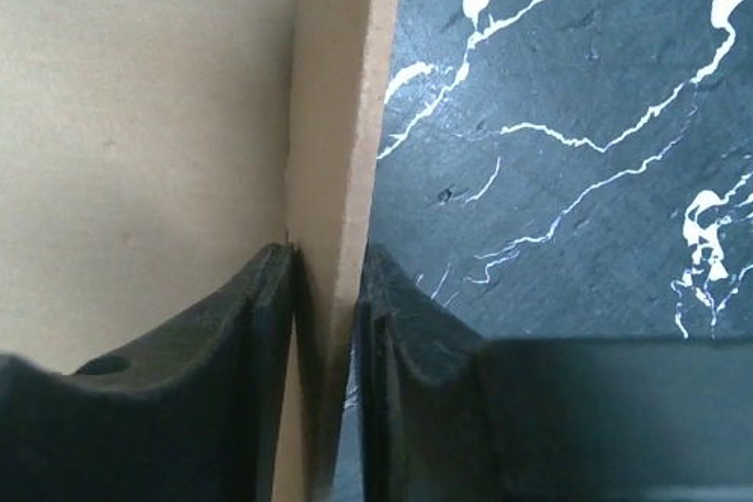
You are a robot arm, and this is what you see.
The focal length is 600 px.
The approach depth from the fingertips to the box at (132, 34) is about 35 millimetres.
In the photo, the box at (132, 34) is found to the left of the gripper.
